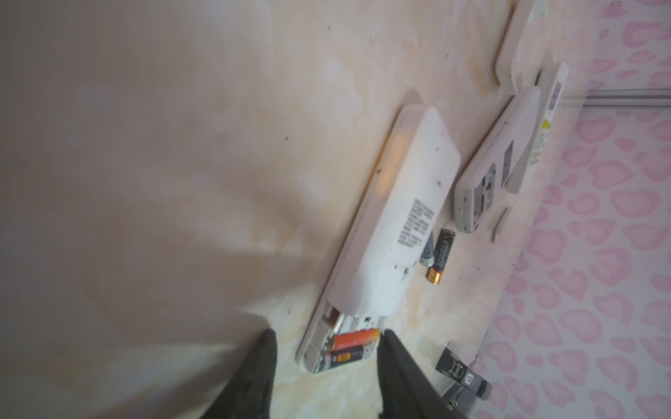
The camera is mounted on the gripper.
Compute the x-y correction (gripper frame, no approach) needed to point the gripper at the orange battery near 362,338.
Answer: 20mm to the right, 24mm down
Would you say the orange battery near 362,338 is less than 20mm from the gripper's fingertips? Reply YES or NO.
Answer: NO
